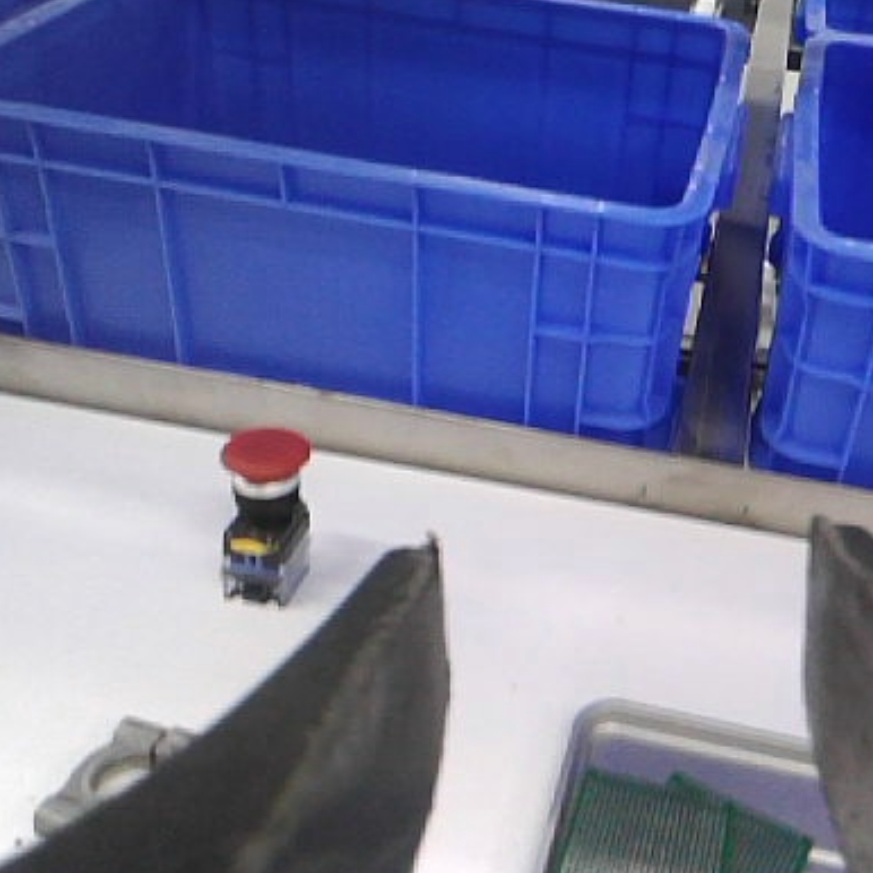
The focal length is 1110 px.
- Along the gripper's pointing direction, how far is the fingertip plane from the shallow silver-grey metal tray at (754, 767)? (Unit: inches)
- 10.3 inches
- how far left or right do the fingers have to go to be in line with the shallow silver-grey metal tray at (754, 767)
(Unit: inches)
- Right by 2.2 inches
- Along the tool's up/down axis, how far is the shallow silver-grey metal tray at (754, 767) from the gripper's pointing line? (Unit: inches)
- Down by 10.2 inches
